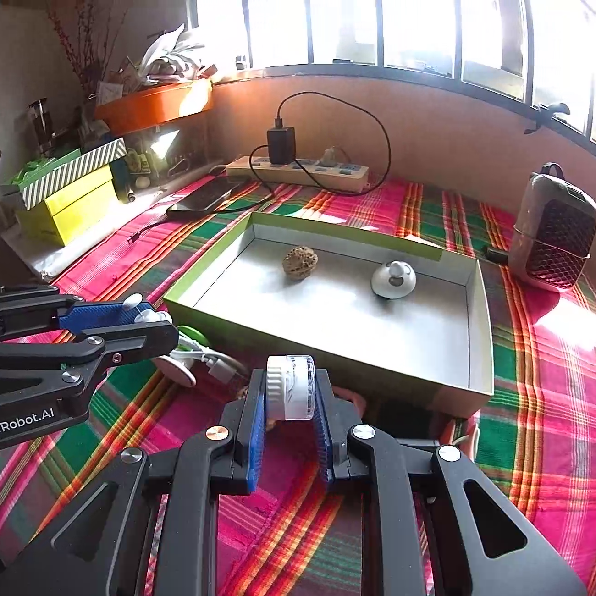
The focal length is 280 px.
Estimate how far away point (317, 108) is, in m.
0.451
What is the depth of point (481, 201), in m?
0.410
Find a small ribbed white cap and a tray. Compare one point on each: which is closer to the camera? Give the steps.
Small ribbed white cap: at (290, 388), depth ≈ 10.2 cm
Tray: at (478, 321), depth ≈ 18.9 cm
Depths: 10.2 < 18.9
Closer: small ribbed white cap
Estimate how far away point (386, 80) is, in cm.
35.5
